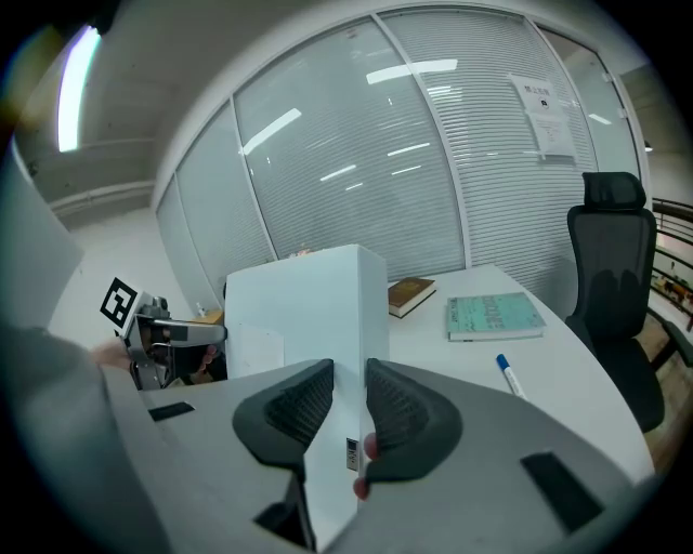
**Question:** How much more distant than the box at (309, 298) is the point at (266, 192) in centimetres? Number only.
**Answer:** 79.0

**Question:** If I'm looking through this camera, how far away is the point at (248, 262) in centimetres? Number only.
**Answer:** 116.4

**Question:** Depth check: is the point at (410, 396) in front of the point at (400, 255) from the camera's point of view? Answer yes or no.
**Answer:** Yes.

